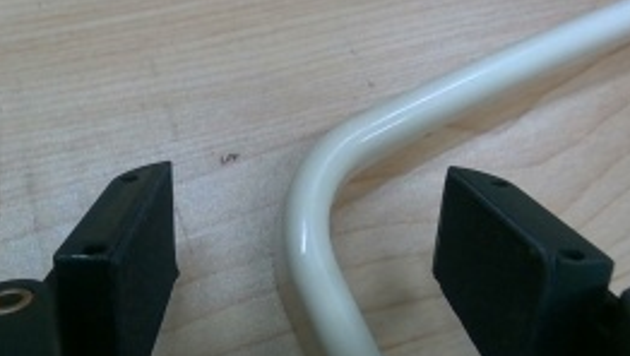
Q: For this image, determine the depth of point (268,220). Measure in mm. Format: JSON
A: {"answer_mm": 117}
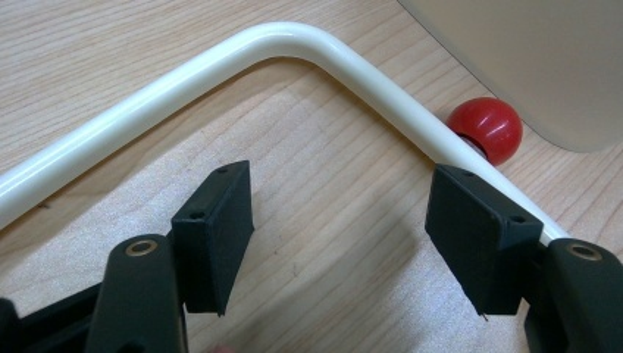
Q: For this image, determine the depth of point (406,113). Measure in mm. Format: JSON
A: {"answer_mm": 107}
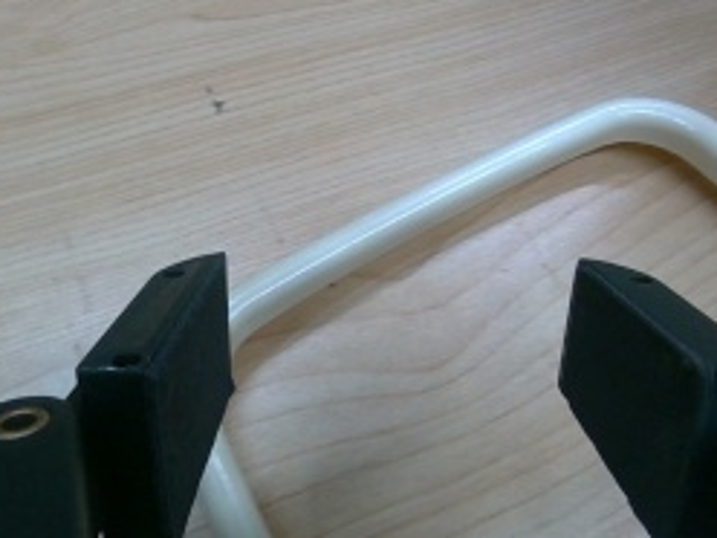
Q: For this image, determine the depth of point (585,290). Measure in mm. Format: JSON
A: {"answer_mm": 86}
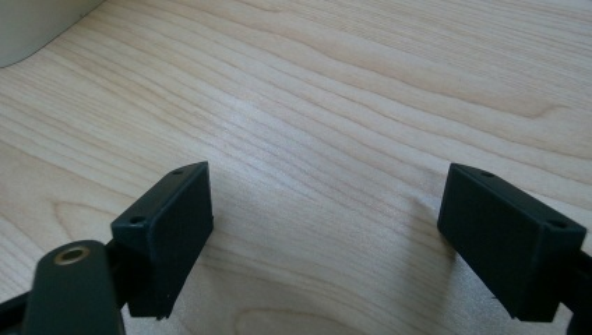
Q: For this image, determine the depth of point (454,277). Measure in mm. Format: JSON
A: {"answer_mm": 94}
